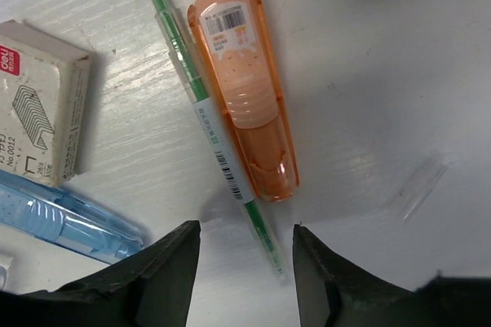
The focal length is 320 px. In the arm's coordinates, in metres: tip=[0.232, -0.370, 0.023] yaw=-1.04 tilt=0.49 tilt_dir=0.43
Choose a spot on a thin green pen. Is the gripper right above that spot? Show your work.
Thin green pen: pixel (176, 34)
Going straight down, the gripper lands at: (243, 224)
Offset right in the image ≈ -0.024 m
Offset up in the image ≈ 0.083 m
Image right, in the arm's axes = (cos(yaw), sin(yaw)) = (cos(-1.04), sin(-1.04)) = (0.506, -0.862)
Image up, in the arm's axes = (-sin(yaw), cos(yaw)) = (0.862, 0.506)
Move = offset right × image right + offset up × image up = -0.024 × (0.506, -0.862) + 0.083 × (0.862, 0.506) = (0.059, 0.063) m
New position = tip + move = (0.232, -0.370) + (0.059, 0.063) = (0.291, -0.307) m
Length of the move = √(0.059² + 0.063²) = 0.086 m
Lined up (within 0.02 m)? 0.086 ≥ 0.02, so no
